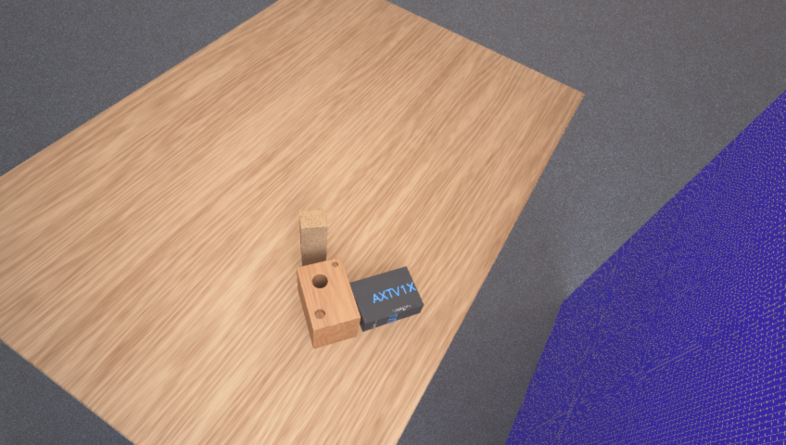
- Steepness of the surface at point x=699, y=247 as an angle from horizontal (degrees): 90
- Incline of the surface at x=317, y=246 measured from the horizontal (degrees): 90
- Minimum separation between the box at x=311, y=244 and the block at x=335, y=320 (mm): 31
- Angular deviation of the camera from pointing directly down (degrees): 35
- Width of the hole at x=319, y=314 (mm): 14
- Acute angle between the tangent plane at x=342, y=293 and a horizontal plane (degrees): 0
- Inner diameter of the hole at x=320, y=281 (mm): 22
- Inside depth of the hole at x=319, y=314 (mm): 10
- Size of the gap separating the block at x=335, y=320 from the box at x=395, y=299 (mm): 8
